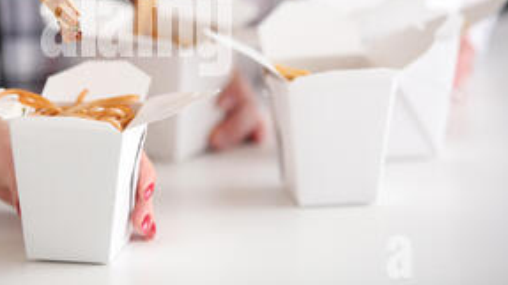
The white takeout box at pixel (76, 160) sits 33.9 inches from the camera.
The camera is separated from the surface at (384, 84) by 38.3 inches.
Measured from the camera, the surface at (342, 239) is 36.9 inches away.
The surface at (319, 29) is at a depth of 42.3 inches.
